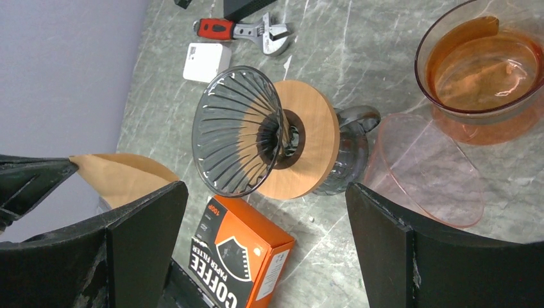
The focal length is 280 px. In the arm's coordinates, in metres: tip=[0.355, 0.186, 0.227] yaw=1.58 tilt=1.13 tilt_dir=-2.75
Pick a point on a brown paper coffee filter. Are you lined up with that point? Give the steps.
Brown paper coffee filter: at (125, 176)
Where the gripper would land if lowered vertically: (389, 186)
Gap right in the image ≈ -0.264 m
Gap up in the image ≈ 0.013 m
Image right, in the arm's axes = (cos(yaw), sin(yaw)) = (cos(1.58), sin(1.58)) = (-0.009, 1.000)
Image up, in the arm's axes = (-sin(yaw), cos(yaw)) = (-1.000, -0.009)
Move = gap right * image right + gap up * image up = -0.264 * (-0.009, 1.000) + 0.013 * (-1.000, -0.009) = (-0.011, -0.264) m
New position = tip + move = (0.355, 0.186) + (-0.011, -0.264) = (0.344, -0.078) m
Distance to move = sqrt((-0.011)^2 + (-0.264)^2) = 0.264 m
Lined up (within 0.02 m)? 0.264 >= 0.02, so no
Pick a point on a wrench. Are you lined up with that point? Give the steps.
Wrench: at (269, 35)
Where the gripper would land if lowered vertically: (389, 186)
Gap right in the image ≈ -0.159 m
Gap up in the image ≈ 0.228 m
Image right, in the arm's axes = (cos(yaw), sin(yaw)) = (cos(1.58), sin(1.58)) = (-0.009, 1.000)
Image up, in the arm's axes = (-sin(yaw), cos(yaw)) = (-1.000, -0.009)
Move = gap right * image right + gap up * image up = -0.159 * (-0.009, 1.000) + 0.228 * (-1.000, -0.009) = (-0.227, -0.161) m
New position = tip + move = (0.355, 0.186) + (-0.227, -0.161) = (0.128, 0.025) m
Distance to move = sqrt((-0.227)^2 + (-0.161)^2) = 0.278 m
Lined up (within 0.02 m)? 0.278 >= 0.02, so no
